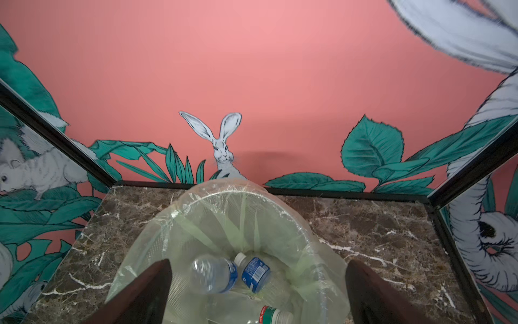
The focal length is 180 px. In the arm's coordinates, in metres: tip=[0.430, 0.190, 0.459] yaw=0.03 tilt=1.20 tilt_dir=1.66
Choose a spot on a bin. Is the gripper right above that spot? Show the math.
Bin: pixel (224, 193)
Going straight down, the gripper lands: below the picture
Error right in the picture: about -0.078 m
Error up in the picture: about 0.157 m
Picture right, in the arm's axes = (cos(yaw), sin(yaw)) = (cos(0.03), sin(0.03)) = (1.000, 0.030)
Picture up, in the arm's axes = (-sin(yaw), cos(yaw)) = (-0.030, 1.000)
Move = error right * picture right + error up * picture up = -0.078 * (1.000, 0.030) + 0.157 * (-0.030, 1.000) = (-0.083, 0.155) m
New position = tip + move = (0.430, 0.190) + (-0.083, 0.155) = (0.347, 0.345) m
Length of the move = sqrt((-0.083)^2 + 0.155^2) = 0.176 m
Lined up (within 0.02 m)? 0.176 >= 0.02, so no
